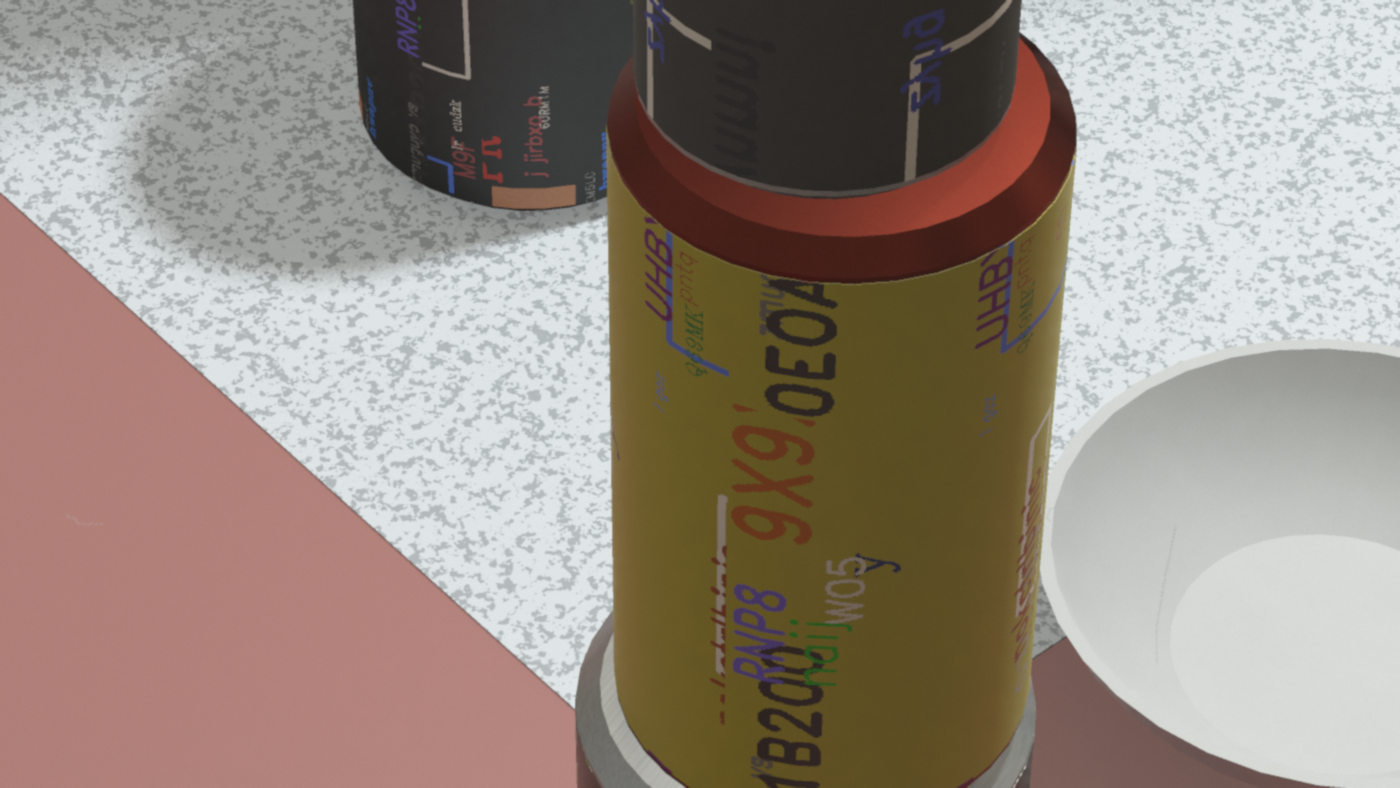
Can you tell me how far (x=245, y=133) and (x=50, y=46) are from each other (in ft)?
0.20

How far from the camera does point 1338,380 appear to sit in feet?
2.92

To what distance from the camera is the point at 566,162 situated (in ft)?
3.12

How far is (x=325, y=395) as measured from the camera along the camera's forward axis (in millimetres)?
924

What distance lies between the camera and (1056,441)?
914 mm

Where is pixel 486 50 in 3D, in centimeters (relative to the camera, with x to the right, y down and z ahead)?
(-4.8, -7.7, 92.9)

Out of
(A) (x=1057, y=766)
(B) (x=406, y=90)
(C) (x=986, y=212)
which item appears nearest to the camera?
(C) (x=986, y=212)

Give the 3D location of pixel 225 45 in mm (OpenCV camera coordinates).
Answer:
(-115, -85, 1012)

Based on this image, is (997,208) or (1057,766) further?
(1057,766)

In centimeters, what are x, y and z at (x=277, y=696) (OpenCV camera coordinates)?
(-8.7, 6.2, 86.0)

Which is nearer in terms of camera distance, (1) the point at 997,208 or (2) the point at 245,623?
(1) the point at 997,208

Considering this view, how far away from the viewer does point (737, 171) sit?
1.845ft

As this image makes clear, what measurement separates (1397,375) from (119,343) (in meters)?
0.28

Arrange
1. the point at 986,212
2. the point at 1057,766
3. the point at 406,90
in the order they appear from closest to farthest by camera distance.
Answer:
the point at 986,212
the point at 1057,766
the point at 406,90

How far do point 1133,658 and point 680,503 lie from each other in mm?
268

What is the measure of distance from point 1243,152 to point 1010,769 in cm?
35.6

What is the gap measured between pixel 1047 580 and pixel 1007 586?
21.7 cm

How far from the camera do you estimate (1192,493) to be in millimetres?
885

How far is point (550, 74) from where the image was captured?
3.062ft

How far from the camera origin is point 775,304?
56.7 cm

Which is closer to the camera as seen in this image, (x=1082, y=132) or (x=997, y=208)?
(x=997, y=208)

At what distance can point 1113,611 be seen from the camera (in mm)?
860

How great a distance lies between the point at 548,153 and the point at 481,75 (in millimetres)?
27
